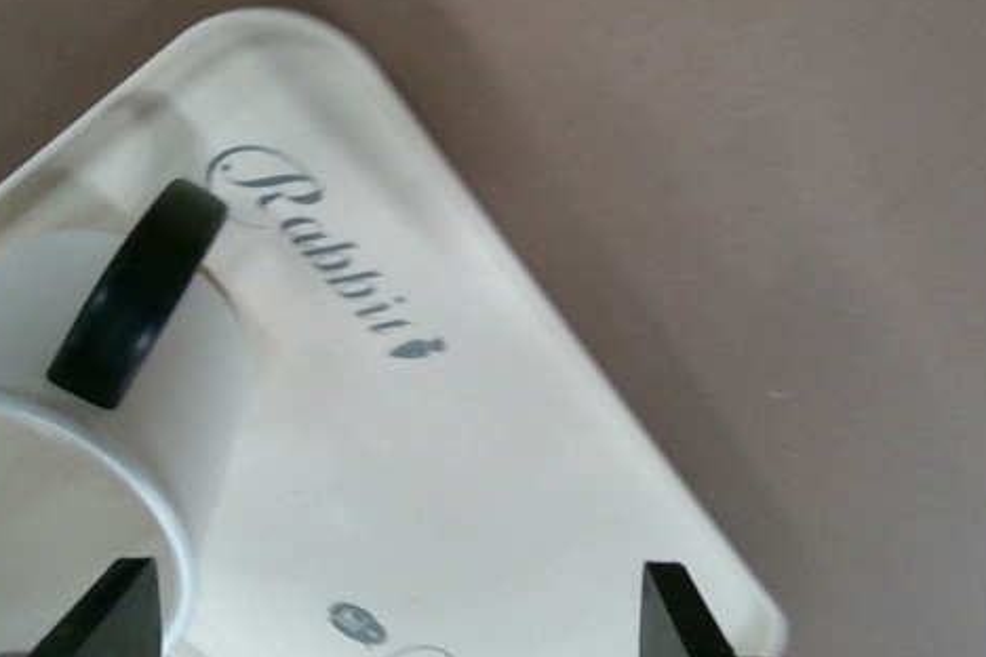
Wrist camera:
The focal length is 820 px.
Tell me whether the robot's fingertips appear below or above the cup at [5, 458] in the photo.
In the photo, the robot's fingertips are below the cup at [5, 458].
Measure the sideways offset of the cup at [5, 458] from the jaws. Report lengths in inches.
About 4.6 inches left.
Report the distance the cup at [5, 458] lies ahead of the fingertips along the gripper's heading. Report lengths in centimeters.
6.6 centimeters in the pointing direction.
